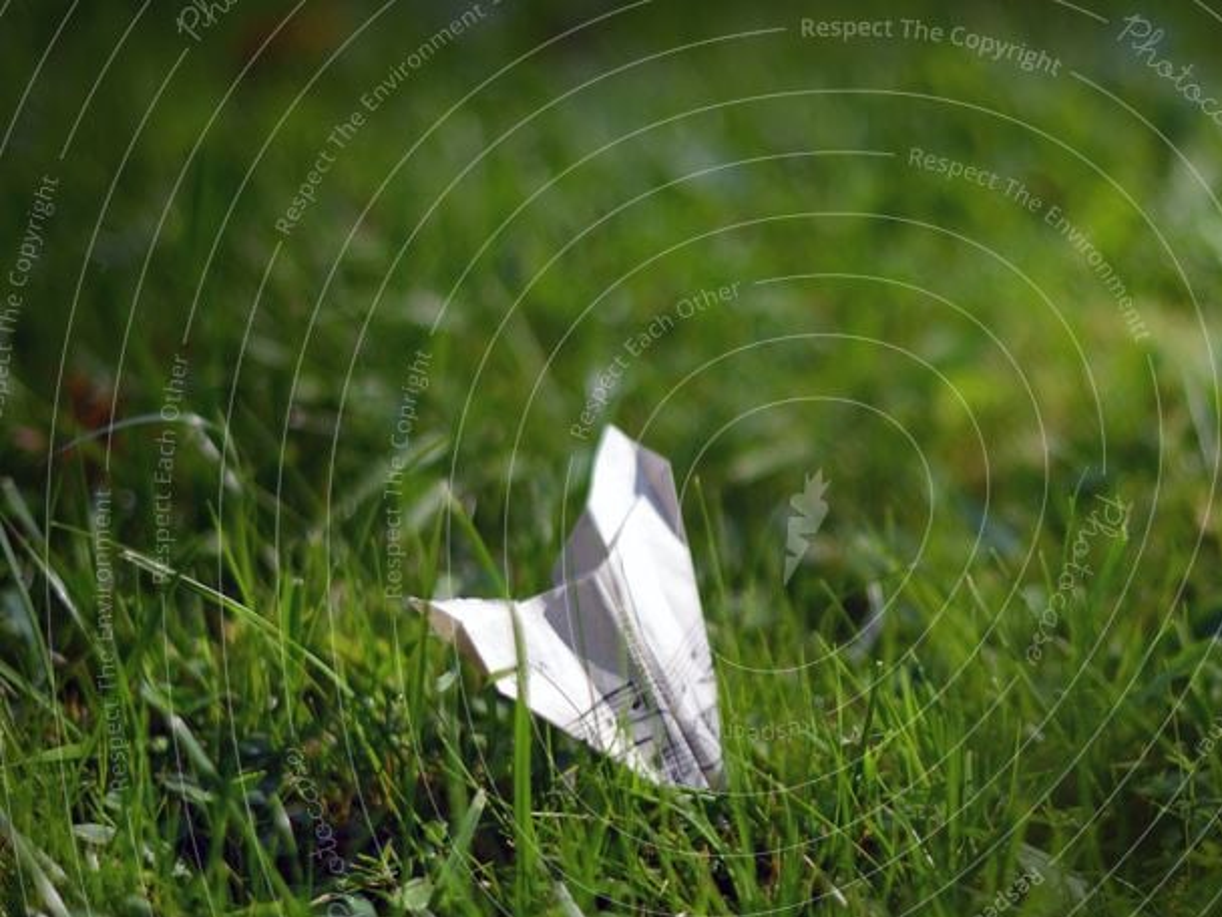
What's the distance to the paper airplane from the camera position?
Answer:
~106.0 centimeters
